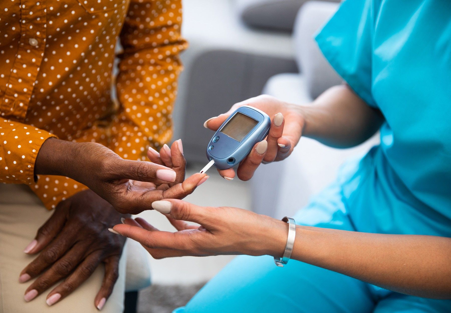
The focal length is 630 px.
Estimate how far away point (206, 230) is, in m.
0.67
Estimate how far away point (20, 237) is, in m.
0.78
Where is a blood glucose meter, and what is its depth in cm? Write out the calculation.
Position in the image: (236, 137)
Edges: (201, 172), (263, 112)
Size in pixels = sqrt((263 - 201)**2 + (172 - 112)**2) = 86 px
Real size ~ 9.8 cm
Distance from the camera = focal length * real size / size in pixels = 630 * 9.8 / 86 = 71.8 cm
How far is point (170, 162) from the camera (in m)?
0.71
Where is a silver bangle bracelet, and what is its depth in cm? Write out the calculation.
Position in the image: (288, 242)
Edges: (282, 267), (293, 218)
Size in pixels = sqrt((293 - 282)**2 + (267 - 218)**2) = 50 px
Real size ~ 5.4 cm
Distance from the camera = focal length * real size / size in pixels = 630 * 5.4 / 50 = 68.0 cm
